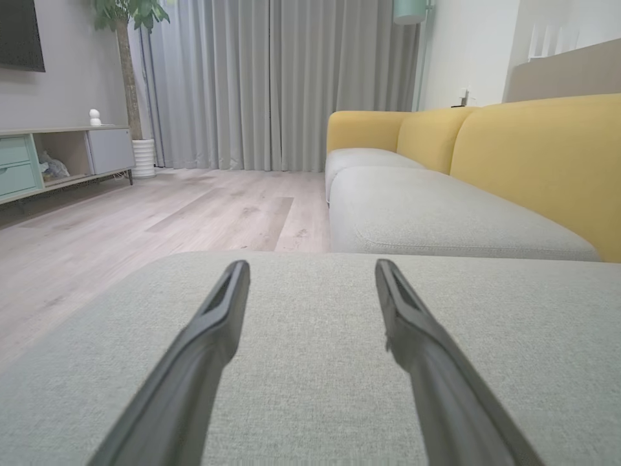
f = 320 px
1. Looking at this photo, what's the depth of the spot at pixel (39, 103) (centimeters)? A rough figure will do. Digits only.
215
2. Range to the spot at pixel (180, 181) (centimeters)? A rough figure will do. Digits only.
297
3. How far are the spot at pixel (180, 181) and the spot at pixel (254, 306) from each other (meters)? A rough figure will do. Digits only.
2.93
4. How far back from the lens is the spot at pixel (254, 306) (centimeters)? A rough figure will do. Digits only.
34
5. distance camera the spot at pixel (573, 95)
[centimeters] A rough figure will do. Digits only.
122
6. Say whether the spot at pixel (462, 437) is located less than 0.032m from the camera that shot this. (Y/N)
N.
